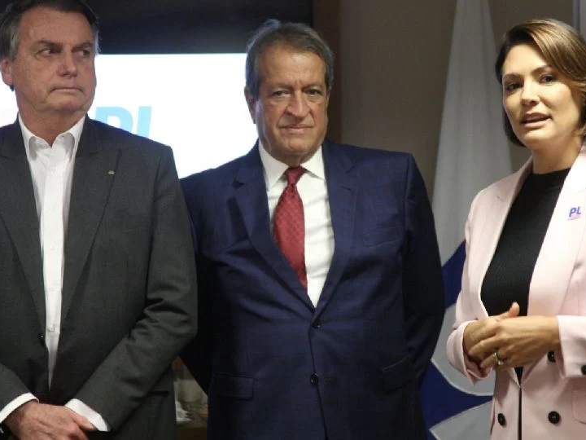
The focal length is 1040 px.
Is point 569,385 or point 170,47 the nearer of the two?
point 569,385

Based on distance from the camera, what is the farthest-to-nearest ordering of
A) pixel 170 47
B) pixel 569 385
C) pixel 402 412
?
pixel 170 47
pixel 402 412
pixel 569 385

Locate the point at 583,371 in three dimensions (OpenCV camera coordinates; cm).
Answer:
(62, 32, 220)

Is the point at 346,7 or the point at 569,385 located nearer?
the point at 569,385

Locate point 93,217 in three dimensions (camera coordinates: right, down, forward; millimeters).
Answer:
(-491, -5, 2563)

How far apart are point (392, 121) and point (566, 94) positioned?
2.21 m

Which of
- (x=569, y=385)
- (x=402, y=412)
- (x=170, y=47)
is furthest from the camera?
(x=170, y=47)

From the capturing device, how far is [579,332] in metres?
2.20

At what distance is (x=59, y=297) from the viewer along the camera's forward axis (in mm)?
2546

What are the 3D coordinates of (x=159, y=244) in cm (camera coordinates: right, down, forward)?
(-33, 6, 260)

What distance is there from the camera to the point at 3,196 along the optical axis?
2.57 m

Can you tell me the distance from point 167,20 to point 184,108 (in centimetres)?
40

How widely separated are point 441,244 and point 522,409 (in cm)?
204

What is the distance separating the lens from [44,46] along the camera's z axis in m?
2.64

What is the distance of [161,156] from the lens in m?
2.71

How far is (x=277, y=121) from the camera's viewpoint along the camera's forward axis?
278cm

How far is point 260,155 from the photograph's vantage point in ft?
9.49

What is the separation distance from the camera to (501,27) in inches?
179

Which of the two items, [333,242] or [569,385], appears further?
[333,242]

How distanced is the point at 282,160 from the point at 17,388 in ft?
3.02

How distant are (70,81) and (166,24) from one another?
1.84 meters

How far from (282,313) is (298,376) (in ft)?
0.54

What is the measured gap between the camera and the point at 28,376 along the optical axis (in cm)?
252
